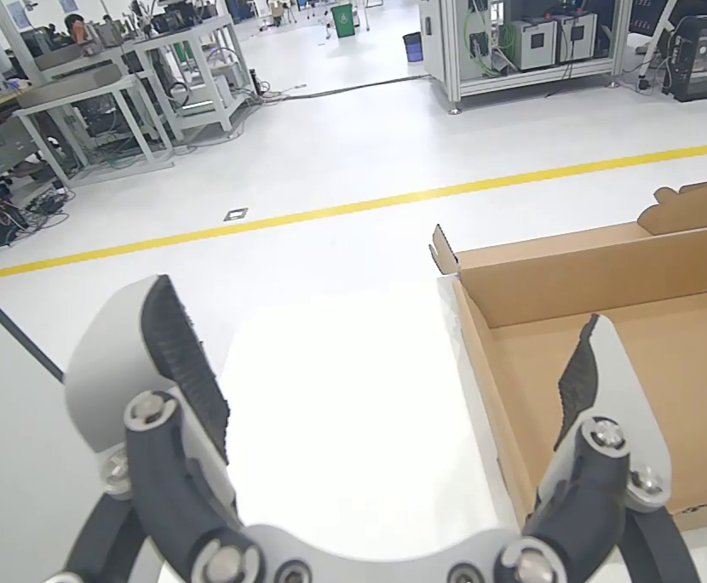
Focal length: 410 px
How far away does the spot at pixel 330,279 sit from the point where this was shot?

1.70 m

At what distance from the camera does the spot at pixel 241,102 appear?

3.64 m

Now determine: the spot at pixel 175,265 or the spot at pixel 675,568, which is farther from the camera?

the spot at pixel 175,265

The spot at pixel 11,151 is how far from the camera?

3.27 m

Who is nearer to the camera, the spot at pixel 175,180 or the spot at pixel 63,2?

the spot at pixel 175,180

